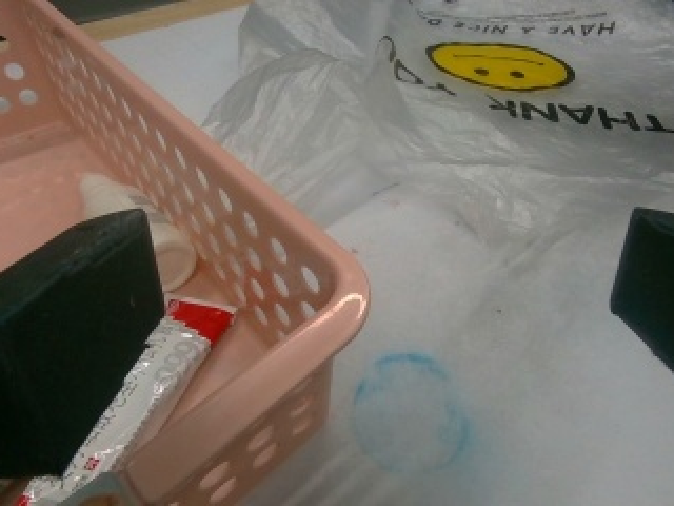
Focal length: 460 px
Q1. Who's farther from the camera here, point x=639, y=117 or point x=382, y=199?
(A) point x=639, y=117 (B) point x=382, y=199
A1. A

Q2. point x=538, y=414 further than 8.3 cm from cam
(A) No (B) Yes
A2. B

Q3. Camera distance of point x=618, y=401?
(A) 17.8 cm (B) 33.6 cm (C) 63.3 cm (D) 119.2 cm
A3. A

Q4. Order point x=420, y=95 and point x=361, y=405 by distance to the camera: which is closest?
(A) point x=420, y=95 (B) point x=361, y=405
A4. B

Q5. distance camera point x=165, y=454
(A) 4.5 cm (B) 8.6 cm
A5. B

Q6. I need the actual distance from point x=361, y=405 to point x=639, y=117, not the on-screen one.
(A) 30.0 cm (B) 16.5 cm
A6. A

